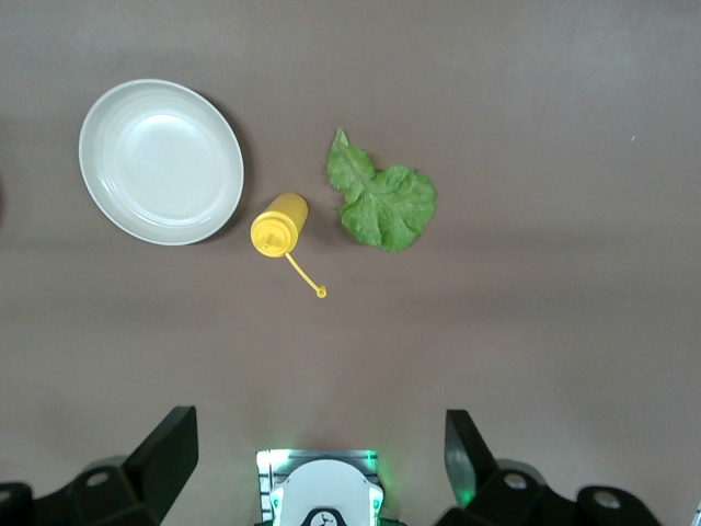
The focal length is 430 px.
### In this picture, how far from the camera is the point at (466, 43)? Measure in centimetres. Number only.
49.6

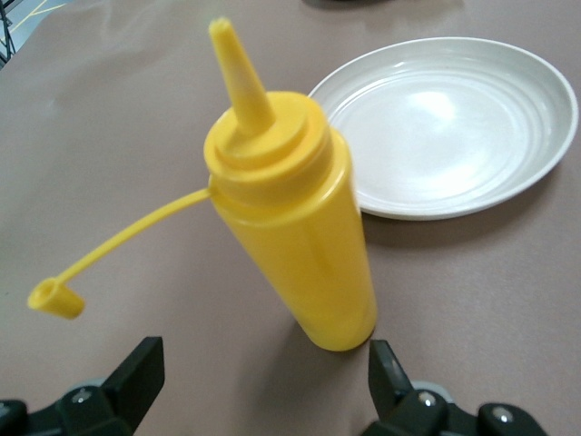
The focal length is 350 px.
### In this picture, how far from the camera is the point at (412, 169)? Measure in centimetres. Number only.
26.2

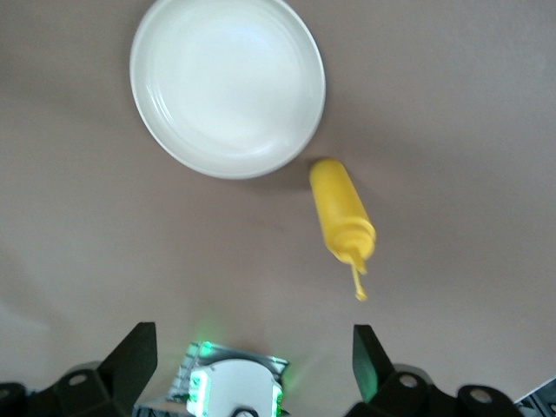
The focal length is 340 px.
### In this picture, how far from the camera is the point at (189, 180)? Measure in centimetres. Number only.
43.1

